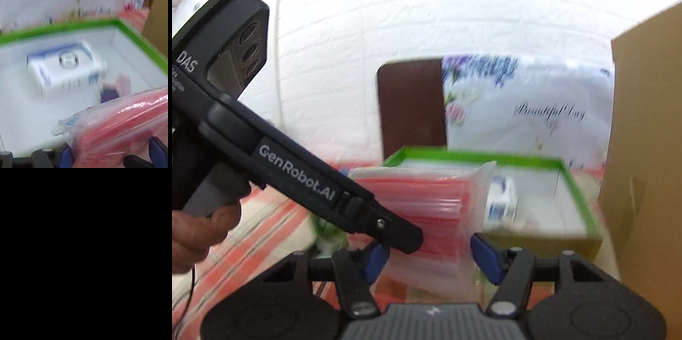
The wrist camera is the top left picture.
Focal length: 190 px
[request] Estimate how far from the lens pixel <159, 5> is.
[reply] 35.8 cm
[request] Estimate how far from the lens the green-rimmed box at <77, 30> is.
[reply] 35.0 cm
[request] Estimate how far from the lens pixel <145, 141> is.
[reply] 13.5 cm
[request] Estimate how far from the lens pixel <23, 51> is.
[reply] 32.3 cm
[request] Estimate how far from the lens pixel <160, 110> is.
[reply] 13.3 cm
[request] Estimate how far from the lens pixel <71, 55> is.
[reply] 31.4 cm
